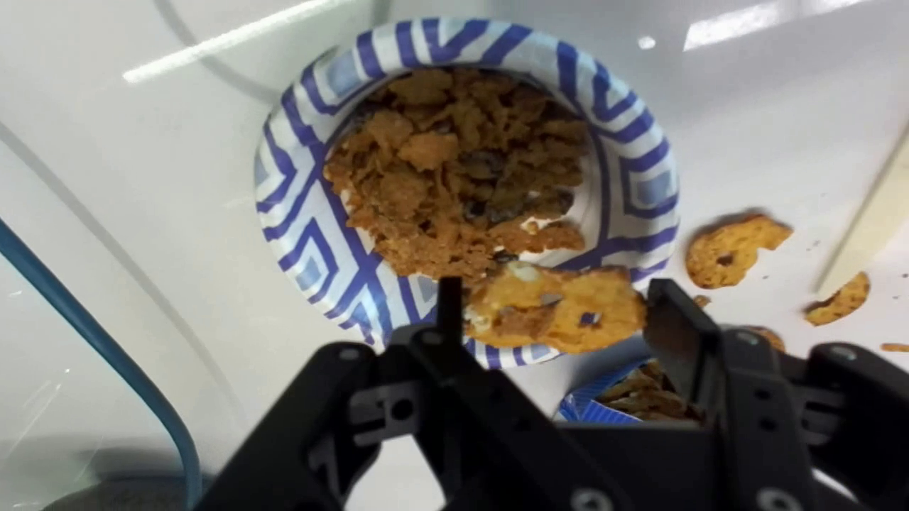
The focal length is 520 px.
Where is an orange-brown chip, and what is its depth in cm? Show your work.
Position in the image: (596, 306)
Edge pixels: (551, 349), (556, 271)
Apparent size = sqrt((556 - 551)**2 + (349 - 271)**2) = 78 px
Actual size ~ 2.5 cm
Distance from the camera = focal length * actual size / apparent size = 520 * 2.5 / 78 = 16.7 cm
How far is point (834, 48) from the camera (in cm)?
16.5
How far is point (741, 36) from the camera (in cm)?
16.6
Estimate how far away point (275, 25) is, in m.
0.187
